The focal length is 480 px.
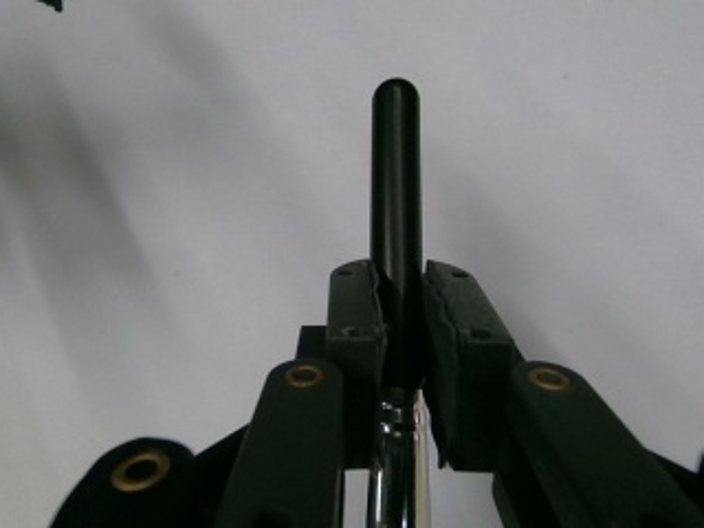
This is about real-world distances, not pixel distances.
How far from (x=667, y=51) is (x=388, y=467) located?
206mm

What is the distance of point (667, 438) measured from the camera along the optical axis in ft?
0.465

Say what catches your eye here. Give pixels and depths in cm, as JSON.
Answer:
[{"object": "black-handled makeup brush", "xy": [394, 166], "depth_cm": 9.2}]

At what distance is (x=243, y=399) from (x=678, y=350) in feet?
0.467

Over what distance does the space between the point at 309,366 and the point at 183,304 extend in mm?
125

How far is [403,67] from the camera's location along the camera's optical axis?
0.209 metres

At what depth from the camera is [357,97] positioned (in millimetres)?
206

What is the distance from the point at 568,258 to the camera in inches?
6.57

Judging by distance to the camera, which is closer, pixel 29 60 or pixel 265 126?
pixel 265 126

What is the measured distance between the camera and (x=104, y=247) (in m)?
0.194

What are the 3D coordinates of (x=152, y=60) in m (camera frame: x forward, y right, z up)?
(0.231, -0.097, 0.099)

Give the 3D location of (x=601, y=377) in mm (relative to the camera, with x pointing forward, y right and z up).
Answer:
(151, 79, -36)

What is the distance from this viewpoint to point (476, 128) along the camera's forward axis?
19.2 centimetres

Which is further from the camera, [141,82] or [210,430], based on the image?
[141,82]

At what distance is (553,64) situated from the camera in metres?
0.199

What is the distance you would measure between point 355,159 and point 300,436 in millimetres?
152

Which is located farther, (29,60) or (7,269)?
(29,60)

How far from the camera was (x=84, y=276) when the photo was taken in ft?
0.625
